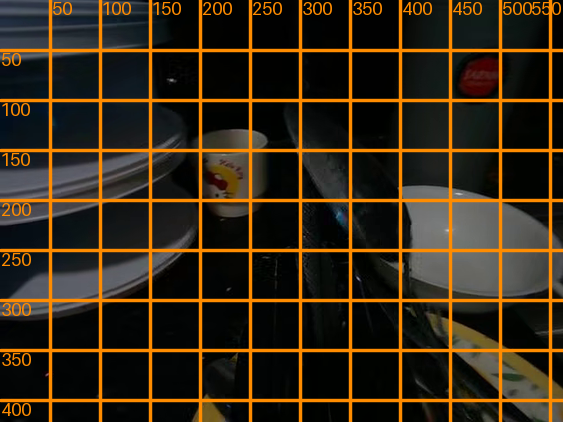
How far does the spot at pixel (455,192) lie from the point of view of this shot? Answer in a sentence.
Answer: I'd say 34.6 centimeters.
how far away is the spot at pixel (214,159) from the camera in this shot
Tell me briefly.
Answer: Depth: 36.5 centimeters.
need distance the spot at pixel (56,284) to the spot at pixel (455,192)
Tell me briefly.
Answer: Roughly 36.5 centimeters.
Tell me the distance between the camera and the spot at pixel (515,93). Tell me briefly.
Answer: 32.7 centimeters from the camera.
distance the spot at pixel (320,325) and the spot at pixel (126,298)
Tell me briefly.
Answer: Close to 27.5 centimeters.
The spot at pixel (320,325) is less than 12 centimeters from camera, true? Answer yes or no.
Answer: Yes
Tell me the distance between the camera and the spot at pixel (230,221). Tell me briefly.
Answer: 40.4 centimeters from the camera.
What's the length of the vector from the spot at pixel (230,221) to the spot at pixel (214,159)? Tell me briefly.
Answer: Best guess: 7.6 centimeters.
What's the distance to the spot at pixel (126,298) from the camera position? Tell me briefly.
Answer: Somewhere near 30.3 centimeters.
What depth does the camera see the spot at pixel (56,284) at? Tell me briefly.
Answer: 29.2 centimeters.
